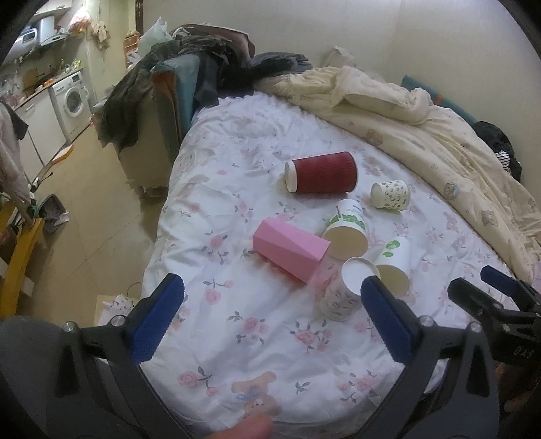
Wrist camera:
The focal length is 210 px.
Work out which of the floral paper cup near (341,290) and point (370,167) is closer to the camera. -> floral paper cup near (341,290)
Point to a pink faceted cup. -> (290,248)
How far off is point (206,209) from whoever took this picture, in centimeters? -> 31.6
What's the distance from my viewpoint to the green-print cup near (348,226), in centimeters? -> 27.4
